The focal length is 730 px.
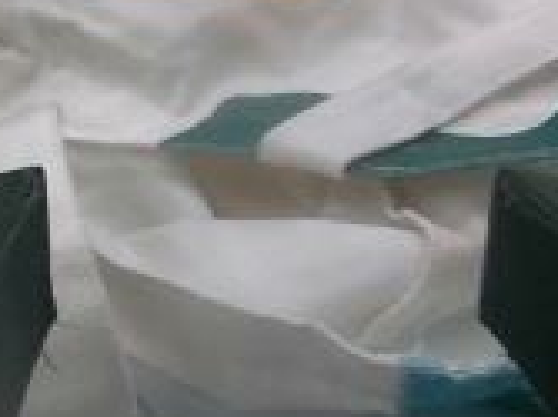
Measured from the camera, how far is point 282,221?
185mm

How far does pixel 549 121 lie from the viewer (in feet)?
0.721

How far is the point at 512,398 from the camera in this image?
190 mm

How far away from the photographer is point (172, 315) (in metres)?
0.176

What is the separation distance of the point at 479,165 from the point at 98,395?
0.352 ft

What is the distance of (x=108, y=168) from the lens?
21.0 cm

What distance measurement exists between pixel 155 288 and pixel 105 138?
62mm

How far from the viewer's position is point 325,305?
172 millimetres

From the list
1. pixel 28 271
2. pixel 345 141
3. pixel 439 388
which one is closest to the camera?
pixel 28 271

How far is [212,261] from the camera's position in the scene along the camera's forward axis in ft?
0.594

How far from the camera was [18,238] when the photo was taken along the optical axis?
0.085 metres

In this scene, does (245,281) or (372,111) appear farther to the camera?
(372,111)

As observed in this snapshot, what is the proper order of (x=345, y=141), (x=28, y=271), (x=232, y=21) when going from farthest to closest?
(x=232, y=21) → (x=345, y=141) → (x=28, y=271)

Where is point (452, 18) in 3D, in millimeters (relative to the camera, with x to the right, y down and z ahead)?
(62, -69, 266)

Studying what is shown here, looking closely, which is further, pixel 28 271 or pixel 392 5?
pixel 392 5

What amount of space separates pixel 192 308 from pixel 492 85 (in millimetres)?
123

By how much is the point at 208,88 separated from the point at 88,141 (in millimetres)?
47

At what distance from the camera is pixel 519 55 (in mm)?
243

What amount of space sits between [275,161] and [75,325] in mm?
79

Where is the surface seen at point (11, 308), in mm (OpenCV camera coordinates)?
(-31, 11, 81)

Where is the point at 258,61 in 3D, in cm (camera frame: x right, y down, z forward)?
(-0.7, -5.0, 24.6)

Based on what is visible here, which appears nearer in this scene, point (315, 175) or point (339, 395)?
point (339, 395)

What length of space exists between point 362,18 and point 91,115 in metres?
0.102
